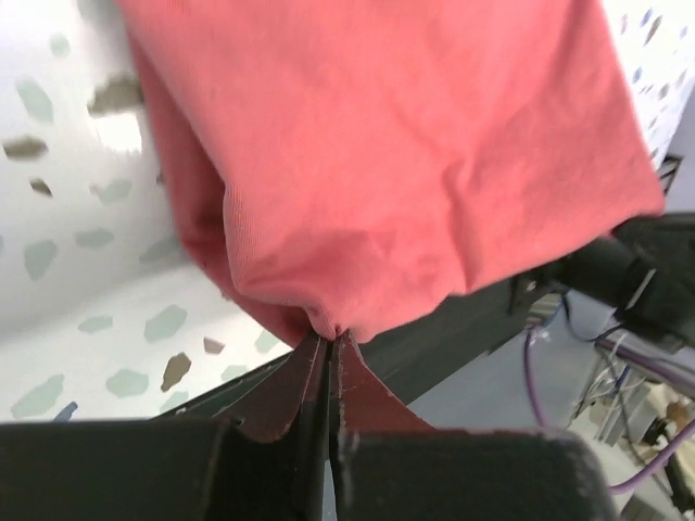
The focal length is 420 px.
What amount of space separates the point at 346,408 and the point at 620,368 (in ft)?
2.708

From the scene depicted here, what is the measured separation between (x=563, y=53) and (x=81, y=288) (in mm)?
272

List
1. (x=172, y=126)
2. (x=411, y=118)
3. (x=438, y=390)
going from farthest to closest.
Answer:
(x=438, y=390) > (x=411, y=118) > (x=172, y=126)

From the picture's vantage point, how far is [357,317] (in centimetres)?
14.7

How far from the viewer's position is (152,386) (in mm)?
190

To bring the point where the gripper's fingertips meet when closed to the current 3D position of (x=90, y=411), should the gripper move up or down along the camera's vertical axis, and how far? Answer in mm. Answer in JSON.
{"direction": "down", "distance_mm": 38}

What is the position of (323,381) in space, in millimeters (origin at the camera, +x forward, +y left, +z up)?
(96, 7, -27)

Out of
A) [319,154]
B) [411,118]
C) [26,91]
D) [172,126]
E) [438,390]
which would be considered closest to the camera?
[26,91]

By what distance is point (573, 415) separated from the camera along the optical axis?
2.973ft

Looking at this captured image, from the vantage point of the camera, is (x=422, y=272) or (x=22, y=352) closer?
(x=22, y=352)

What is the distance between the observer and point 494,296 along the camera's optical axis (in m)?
0.372

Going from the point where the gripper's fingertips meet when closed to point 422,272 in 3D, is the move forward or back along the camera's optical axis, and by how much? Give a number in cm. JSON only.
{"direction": "forward", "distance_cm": 6.4}

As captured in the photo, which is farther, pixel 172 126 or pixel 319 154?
pixel 319 154

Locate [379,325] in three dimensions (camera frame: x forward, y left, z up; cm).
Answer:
(16.5, -1.0, -2.4)

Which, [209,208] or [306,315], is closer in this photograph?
[306,315]

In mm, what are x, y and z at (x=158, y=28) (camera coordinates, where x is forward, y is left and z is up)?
(128, 60, 72)

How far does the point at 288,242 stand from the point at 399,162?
3.05 inches

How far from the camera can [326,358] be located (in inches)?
4.42

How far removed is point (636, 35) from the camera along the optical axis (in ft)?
1.149

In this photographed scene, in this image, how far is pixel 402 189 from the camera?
217 millimetres

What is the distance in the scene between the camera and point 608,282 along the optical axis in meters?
0.379

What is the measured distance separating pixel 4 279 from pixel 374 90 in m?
0.158

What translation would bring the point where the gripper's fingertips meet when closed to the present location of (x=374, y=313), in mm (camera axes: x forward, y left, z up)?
(12, -16, 6)

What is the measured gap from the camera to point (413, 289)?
0.640 ft

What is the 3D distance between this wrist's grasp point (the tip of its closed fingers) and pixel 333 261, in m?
0.035

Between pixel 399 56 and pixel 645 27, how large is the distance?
297mm
